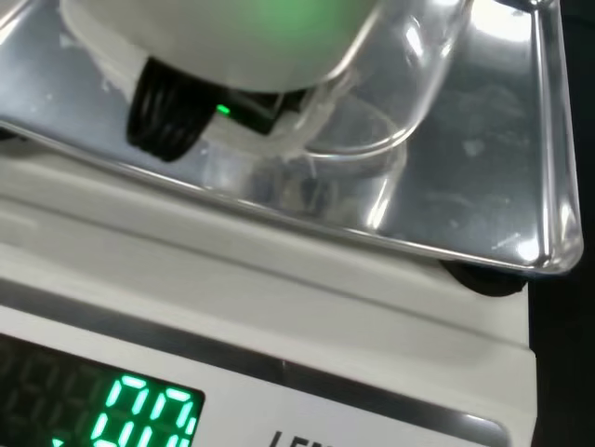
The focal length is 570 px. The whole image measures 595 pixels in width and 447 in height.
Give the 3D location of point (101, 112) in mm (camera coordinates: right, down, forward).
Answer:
(-57, -32, 164)

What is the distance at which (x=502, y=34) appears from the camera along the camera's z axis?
0.22 meters

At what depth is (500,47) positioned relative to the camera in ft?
0.69

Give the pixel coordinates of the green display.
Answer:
(139, 419)

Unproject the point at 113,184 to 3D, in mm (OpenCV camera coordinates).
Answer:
(-54, -11, 165)

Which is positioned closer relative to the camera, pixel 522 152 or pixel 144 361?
pixel 144 361

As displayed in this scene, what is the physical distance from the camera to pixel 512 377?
150 mm

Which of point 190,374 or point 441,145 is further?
point 441,145

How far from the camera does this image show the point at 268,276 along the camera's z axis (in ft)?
0.51

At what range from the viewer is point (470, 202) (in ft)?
0.55

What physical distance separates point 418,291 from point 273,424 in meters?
0.06

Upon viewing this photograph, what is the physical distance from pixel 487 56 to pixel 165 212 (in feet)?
0.42

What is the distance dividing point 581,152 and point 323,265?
0.381 ft

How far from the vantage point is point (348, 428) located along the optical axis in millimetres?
134

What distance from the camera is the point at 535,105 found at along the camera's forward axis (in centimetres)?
19.4

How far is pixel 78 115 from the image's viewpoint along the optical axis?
162 mm

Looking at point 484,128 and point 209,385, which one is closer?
point 209,385

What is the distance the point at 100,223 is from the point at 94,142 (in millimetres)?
22
